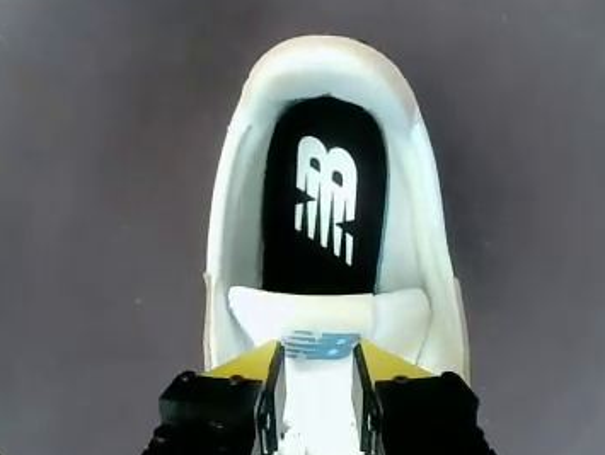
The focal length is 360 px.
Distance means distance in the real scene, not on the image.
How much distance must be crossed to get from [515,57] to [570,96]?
50 mm

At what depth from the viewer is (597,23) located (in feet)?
0.568

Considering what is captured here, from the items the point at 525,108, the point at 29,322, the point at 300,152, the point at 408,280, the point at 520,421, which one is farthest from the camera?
the point at 29,322

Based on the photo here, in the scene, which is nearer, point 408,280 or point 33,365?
point 408,280

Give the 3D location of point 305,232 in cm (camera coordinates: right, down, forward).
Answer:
(0.2, 0.2, 17.1)

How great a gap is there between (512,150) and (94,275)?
29.8 centimetres

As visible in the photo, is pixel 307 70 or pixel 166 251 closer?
pixel 307 70

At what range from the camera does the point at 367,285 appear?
0.168 m

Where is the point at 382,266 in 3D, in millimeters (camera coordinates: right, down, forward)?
(37, 18, 162)

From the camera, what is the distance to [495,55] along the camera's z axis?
0.188 meters

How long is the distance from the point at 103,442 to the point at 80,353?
3.78 inches

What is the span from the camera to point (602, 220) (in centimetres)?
19.1

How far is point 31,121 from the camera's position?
0.736ft

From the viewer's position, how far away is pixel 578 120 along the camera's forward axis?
0.186m

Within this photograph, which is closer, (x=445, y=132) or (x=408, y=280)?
(x=408, y=280)

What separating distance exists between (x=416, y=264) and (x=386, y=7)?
165 millimetres

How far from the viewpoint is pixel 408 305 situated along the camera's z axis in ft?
0.373

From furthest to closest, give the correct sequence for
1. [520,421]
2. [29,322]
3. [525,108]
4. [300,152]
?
1. [29,322]
2. [520,421]
3. [525,108]
4. [300,152]

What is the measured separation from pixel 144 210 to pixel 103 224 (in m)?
0.037

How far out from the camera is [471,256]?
20.4 cm

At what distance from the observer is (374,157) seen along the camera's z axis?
0.158m

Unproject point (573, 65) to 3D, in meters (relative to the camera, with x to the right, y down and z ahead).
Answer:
(0.192, -0.113, 0.182)

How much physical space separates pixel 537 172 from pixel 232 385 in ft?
0.707
